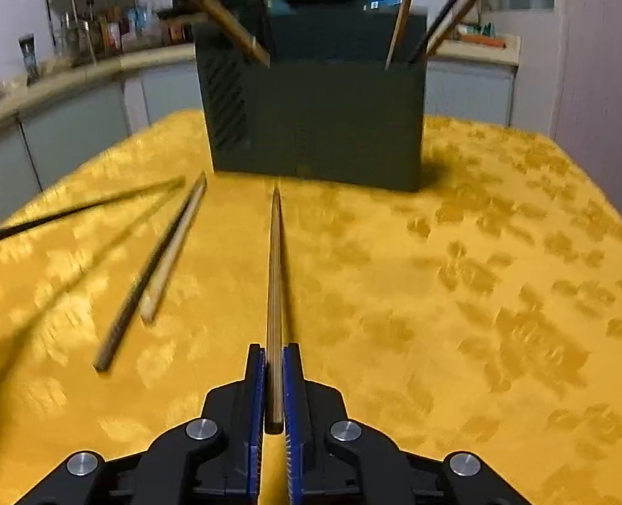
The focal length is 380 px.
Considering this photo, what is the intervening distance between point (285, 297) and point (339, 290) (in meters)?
0.033

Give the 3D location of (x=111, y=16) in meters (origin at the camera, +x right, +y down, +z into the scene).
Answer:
(-0.789, -0.990, 1.186)

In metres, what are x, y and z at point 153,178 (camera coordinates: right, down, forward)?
(-0.171, -0.083, 0.386)

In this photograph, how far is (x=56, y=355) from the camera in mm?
181

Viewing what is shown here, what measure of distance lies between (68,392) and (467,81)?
1.058m

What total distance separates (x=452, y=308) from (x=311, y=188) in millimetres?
179

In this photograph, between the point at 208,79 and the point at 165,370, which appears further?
the point at 208,79

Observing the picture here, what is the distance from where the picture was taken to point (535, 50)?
0.694 m

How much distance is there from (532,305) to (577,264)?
0.078 meters

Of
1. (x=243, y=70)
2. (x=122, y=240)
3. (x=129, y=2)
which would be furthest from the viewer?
(x=129, y=2)

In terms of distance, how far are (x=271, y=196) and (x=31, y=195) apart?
794mm

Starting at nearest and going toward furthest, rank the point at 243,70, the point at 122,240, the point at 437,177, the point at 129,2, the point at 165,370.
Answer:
the point at 165,370
the point at 122,240
the point at 243,70
the point at 437,177
the point at 129,2

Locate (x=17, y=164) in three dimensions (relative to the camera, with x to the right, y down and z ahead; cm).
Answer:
(-70.1, -22.3, 70.1)

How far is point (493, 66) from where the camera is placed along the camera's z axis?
845mm

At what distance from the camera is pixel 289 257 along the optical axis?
0.257 m

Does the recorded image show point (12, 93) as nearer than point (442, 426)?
No

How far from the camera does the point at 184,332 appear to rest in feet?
0.658

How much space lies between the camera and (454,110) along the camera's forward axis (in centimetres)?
94.4

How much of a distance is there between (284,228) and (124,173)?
246 mm

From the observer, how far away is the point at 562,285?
223 millimetres

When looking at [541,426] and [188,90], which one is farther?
[188,90]

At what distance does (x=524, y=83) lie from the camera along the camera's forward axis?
0.787 metres

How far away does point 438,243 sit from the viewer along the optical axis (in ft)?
0.879
